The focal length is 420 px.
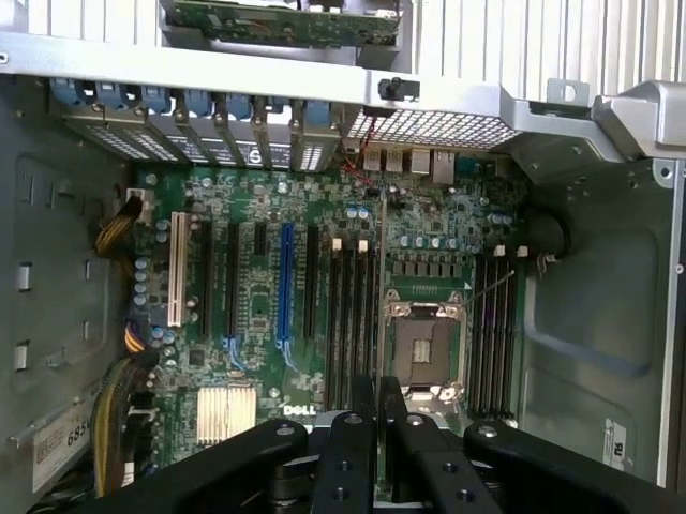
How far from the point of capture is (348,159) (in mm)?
330

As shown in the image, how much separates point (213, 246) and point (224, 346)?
0.08 meters

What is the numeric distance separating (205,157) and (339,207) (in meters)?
0.11

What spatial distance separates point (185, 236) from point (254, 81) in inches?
6.56

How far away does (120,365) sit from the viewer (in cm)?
25.2

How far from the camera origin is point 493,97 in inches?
7.88

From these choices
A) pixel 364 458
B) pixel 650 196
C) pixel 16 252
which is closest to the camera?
pixel 364 458

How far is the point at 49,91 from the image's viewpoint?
0.21 m

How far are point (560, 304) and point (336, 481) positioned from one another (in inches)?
11.81

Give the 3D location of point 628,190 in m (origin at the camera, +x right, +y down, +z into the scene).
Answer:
(0.172, -0.043, 0.251)

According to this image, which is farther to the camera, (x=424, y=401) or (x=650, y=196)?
(x=424, y=401)

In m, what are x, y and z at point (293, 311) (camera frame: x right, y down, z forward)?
(-0.039, 0.040, 0.340)

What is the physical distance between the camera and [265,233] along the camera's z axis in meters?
0.33

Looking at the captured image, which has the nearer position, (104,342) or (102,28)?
(104,342)

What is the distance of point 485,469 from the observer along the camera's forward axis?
0.315 ft

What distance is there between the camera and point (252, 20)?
28.9cm

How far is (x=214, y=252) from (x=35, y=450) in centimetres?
16.6

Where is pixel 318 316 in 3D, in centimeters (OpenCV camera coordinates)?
(-1.9, 4.4, 34.4)

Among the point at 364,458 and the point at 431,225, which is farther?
the point at 431,225

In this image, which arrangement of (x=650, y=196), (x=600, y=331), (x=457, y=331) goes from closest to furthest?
(x=650, y=196) → (x=600, y=331) → (x=457, y=331)

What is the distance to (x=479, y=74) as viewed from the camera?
0.38 meters

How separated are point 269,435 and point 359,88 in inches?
6.06

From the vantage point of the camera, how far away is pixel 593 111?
0.23 m
